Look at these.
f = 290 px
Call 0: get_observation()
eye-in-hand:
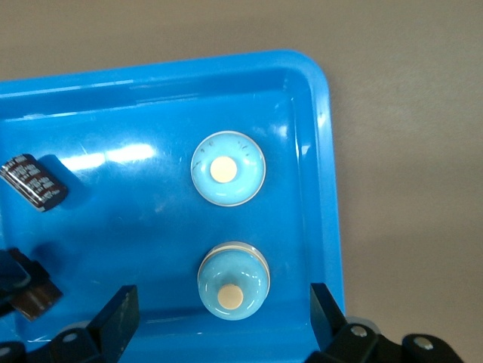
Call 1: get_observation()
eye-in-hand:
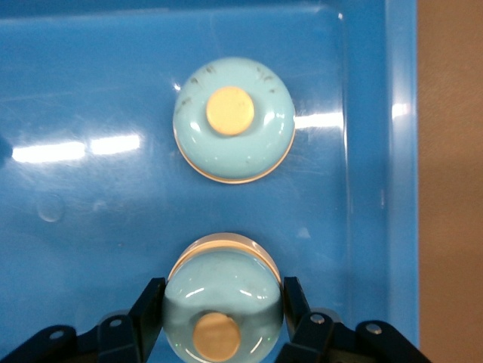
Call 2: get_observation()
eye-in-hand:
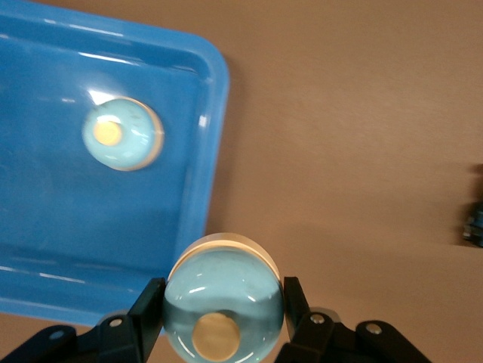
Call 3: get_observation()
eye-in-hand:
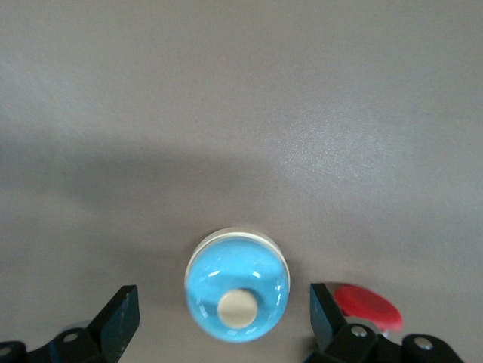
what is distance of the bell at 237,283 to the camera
Approximately 5.7 inches.
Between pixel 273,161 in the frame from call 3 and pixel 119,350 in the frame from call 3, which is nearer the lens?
Pixel 119,350 in the frame from call 3.
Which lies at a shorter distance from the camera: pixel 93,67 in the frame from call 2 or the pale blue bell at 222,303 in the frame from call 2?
The pale blue bell at 222,303 in the frame from call 2.
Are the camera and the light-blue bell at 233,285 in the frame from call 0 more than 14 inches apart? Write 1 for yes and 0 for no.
0
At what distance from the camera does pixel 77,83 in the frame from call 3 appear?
Approximately 6.8 inches.
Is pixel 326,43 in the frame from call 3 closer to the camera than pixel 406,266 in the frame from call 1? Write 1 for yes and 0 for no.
0
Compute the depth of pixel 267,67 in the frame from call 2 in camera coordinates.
Approximately 10.3 inches.
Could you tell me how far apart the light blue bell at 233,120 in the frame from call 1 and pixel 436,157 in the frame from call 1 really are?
Approximately 4.8 inches.
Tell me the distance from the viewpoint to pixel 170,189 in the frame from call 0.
Approximately 10.5 inches.
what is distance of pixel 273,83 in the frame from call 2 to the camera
Approximately 10.4 inches.
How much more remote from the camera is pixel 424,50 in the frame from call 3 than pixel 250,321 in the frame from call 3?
Approximately 1.3 inches.
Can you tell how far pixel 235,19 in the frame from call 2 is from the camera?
Approximately 10.1 inches.
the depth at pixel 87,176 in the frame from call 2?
Approximately 10.6 inches.
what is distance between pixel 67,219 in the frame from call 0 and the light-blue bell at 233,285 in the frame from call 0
Approximately 6.7 inches.
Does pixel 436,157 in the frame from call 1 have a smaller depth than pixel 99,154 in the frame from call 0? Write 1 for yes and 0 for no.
1
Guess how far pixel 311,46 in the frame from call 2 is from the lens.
Approximately 10.2 inches.
